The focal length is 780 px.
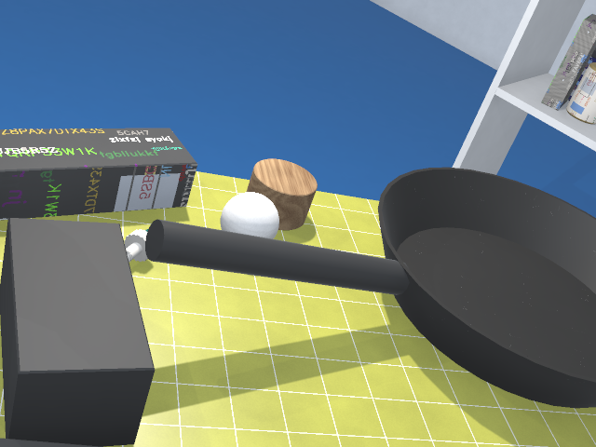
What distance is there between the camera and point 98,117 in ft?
7.622

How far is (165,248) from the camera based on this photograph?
0.395 m

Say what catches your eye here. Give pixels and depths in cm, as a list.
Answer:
- ball (250, 215): 50.8 cm
- pan (466, 260): 60.3 cm

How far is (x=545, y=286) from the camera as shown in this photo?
606 mm

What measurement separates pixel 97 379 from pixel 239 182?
287mm

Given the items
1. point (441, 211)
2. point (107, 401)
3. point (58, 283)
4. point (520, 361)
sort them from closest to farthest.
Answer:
point (107, 401) < point (58, 283) < point (520, 361) < point (441, 211)

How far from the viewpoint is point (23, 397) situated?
331 mm

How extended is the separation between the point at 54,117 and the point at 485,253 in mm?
1866

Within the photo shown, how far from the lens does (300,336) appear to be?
1.562 ft

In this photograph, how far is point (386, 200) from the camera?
1.853 ft

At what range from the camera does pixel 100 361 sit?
340mm

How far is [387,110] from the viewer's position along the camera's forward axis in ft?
10.004

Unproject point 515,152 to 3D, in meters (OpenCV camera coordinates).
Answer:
(0.862, -0.283, 3.088)

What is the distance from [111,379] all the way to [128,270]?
2.78 inches

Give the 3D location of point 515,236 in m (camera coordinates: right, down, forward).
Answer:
(0.182, 0.010, 0.650)

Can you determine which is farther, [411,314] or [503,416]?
[411,314]

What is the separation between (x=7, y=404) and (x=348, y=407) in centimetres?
18.3
